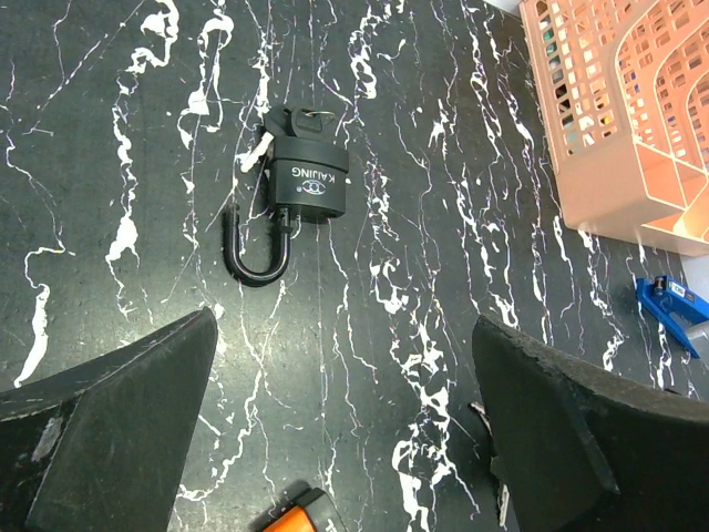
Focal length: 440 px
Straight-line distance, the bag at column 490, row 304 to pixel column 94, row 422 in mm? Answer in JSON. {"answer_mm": null}
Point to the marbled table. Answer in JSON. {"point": [443, 277]}
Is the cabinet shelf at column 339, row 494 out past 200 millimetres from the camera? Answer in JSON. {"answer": null}
